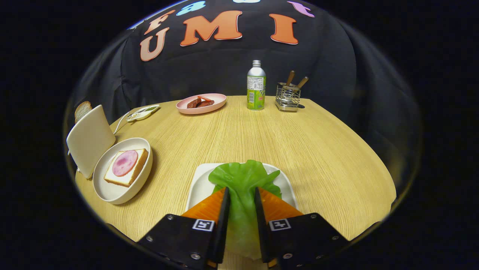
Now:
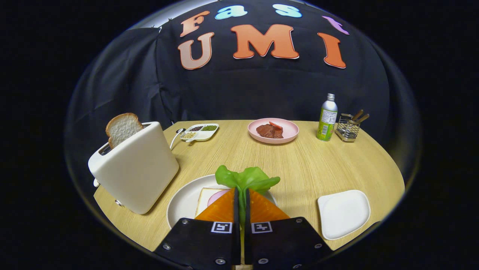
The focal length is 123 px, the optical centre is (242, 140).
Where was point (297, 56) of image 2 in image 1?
[239, 36]
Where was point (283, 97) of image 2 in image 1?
[224, 75]
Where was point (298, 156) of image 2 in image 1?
[211, 123]
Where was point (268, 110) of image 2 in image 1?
[210, 89]
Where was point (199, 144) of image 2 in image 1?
[138, 122]
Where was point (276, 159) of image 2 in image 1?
[188, 126]
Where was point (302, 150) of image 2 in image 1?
[220, 118]
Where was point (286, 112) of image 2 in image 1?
[228, 89]
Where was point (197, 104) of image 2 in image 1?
[151, 91]
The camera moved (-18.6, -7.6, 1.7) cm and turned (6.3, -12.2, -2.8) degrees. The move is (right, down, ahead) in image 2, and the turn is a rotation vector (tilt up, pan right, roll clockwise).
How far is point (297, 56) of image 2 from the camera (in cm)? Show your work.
Match in image 1: (239, 36)
Lens distortion: too large to triangulate
Depth ≈ 47.2 cm
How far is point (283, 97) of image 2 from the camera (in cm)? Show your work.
Match in image 1: (224, 75)
Lens distortion: too large to triangulate
Depth ≈ 64.9 cm
